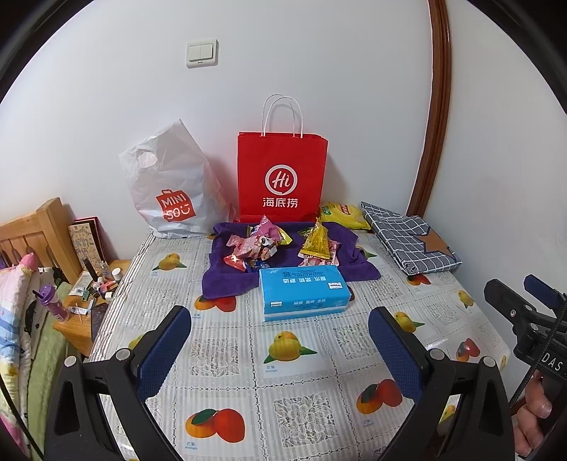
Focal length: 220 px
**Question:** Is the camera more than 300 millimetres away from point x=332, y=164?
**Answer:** Yes

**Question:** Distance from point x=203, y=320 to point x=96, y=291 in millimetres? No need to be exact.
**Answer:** 565

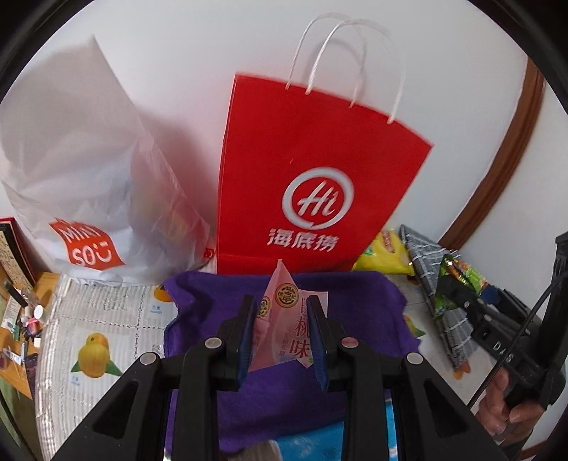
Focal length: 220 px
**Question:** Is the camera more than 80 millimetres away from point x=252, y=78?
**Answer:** Yes

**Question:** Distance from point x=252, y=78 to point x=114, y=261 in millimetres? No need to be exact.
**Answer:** 240

